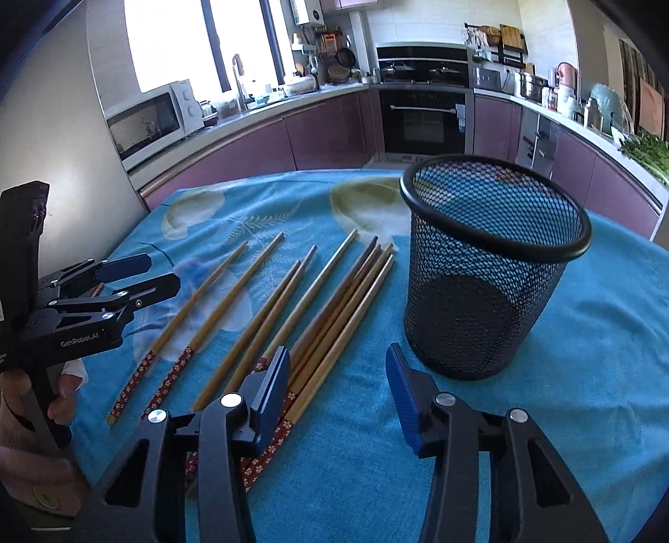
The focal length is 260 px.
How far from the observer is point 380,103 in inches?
72.01

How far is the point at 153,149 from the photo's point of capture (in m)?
0.613

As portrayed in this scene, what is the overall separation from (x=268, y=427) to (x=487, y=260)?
0.093 metres

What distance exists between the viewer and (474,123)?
1626 mm

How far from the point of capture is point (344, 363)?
0.151 meters

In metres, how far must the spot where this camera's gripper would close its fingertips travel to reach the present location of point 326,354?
0.027

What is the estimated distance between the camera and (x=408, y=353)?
14.9cm

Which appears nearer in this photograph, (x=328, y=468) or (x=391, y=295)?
(x=328, y=468)

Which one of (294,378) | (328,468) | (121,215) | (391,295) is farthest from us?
(121,215)

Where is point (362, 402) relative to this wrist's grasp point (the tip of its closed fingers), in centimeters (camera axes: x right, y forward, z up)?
(1.4, 0.4, -2.7)

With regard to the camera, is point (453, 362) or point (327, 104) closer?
point (453, 362)

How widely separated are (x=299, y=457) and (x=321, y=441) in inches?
0.59

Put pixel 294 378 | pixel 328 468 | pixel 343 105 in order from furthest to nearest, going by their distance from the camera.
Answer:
pixel 343 105
pixel 294 378
pixel 328 468

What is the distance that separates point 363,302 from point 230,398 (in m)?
0.120

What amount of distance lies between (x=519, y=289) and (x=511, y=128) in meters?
2.437

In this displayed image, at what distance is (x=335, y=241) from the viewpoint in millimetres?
237

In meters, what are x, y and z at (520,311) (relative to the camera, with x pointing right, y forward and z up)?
(0.074, 0.084, -0.009)

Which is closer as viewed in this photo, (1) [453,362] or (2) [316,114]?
(1) [453,362]

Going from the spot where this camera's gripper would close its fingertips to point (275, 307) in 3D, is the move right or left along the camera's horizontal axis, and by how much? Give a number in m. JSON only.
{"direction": "left", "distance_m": 0.046}

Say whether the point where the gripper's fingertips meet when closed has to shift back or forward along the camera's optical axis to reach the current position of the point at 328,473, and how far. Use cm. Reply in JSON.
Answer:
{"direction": "back", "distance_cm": 2.2}

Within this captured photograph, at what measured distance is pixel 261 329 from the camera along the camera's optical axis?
174mm

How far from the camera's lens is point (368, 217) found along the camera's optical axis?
256mm

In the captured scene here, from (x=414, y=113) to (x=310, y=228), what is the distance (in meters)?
2.253

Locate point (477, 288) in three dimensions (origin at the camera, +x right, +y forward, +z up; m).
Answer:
(0.055, 0.089, 0.000)

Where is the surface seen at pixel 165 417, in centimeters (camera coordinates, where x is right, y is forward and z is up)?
(-5.5, 6.2, -4.1)

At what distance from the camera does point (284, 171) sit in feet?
3.432

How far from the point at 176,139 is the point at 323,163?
2.889 feet
